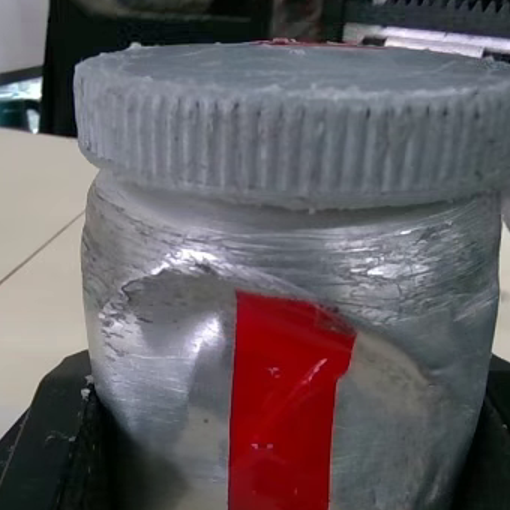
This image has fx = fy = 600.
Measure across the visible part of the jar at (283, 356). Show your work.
Physical size ≈ 4.6 cm
Opposite edges: (90, 356), (489, 356)
Apparent size = 489 - 90 = 399 px
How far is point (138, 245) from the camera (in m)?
0.062
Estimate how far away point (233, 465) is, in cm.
6.4
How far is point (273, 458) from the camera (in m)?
0.063
